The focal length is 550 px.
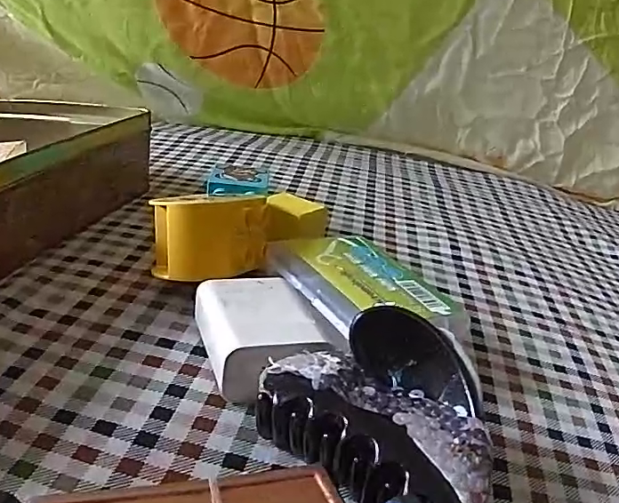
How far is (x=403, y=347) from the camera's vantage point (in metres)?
0.147

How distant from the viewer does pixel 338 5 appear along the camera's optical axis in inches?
18.25

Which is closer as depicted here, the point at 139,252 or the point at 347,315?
the point at 347,315

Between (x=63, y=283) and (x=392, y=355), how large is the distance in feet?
0.494

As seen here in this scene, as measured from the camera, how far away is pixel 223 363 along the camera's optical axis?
6.43 inches

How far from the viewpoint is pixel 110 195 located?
30.0cm

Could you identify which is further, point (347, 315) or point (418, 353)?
point (347, 315)

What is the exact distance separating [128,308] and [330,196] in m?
0.205

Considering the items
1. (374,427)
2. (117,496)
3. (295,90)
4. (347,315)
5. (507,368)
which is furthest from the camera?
(295,90)

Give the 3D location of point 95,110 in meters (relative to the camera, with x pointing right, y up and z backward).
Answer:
(-0.142, 0.102, -0.350)

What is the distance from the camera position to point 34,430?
141 mm

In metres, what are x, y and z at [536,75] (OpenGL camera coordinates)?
(0.225, 0.178, -0.484)

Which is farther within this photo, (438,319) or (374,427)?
(438,319)

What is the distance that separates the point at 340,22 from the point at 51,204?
331 mm

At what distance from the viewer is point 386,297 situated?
0.655ft

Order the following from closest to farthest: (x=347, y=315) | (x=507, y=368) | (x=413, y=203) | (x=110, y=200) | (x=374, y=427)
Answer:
(x=374, y=427) < (x=347, y=315) < (x=507, y=368) < (x=110, y=200) < (x=413, y=203)

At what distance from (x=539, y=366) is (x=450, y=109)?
336 mm

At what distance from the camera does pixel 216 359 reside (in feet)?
0.560

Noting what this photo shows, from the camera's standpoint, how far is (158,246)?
0.718 ft

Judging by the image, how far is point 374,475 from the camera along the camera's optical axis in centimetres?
12.6

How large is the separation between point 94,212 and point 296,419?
0.198 metres

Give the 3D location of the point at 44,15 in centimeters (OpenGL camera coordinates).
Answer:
(-24.8, 25.0, -46.8)

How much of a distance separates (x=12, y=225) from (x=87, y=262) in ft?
0.133
